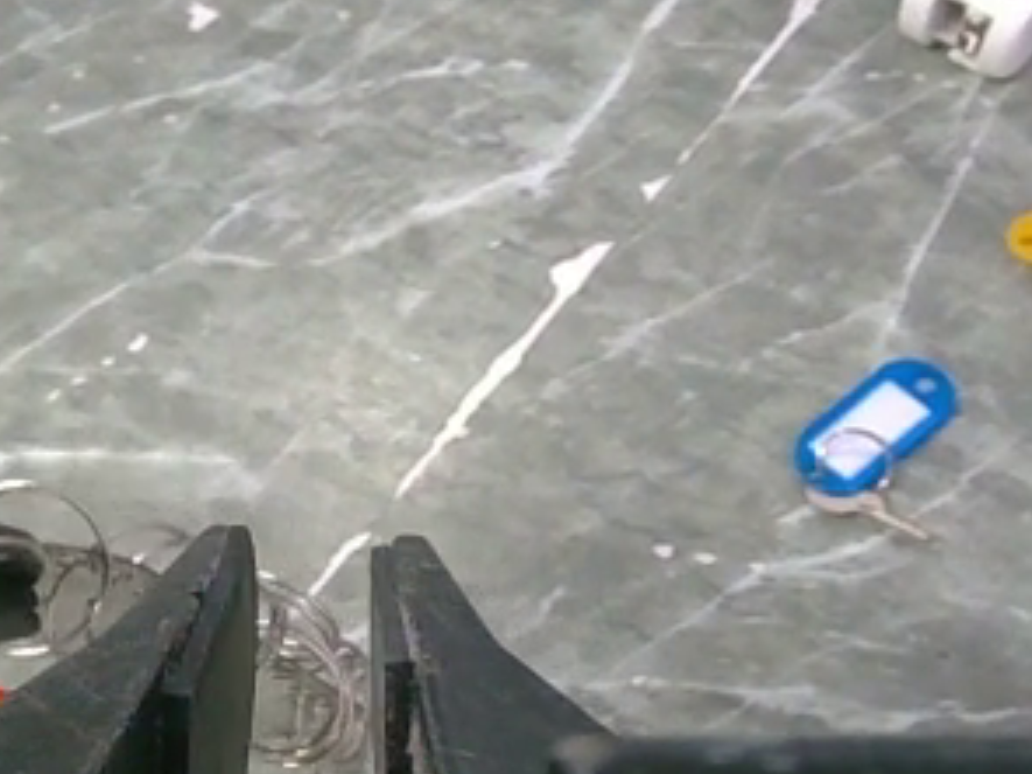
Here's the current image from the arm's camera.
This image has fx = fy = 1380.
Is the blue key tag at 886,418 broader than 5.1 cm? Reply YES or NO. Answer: NO
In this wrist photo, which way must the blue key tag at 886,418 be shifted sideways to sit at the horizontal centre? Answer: Left
